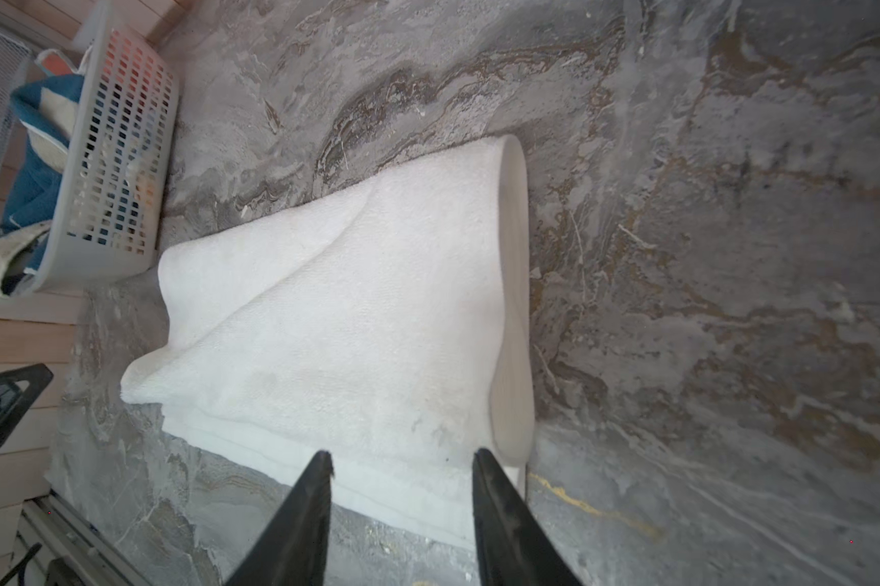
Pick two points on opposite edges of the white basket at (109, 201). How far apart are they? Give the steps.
True size ≈ 30.4 cm
Edges: (91, 282), (134, 30)
Size in the image = √((134 - 91)² + (282 - 30)²) = 256 px
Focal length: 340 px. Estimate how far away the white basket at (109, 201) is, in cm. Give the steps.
Depth = focal length · true size / size in the image = 340 · 30.4 / 256 = 40.4 cm
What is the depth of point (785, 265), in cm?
12.6
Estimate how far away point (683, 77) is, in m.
0.154
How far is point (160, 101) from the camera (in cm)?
46.7
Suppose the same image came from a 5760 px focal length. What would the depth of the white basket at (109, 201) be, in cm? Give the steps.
Depth = focal length · true size / size in the image = 5760 · 30.4 / 256 = 684.0 cm
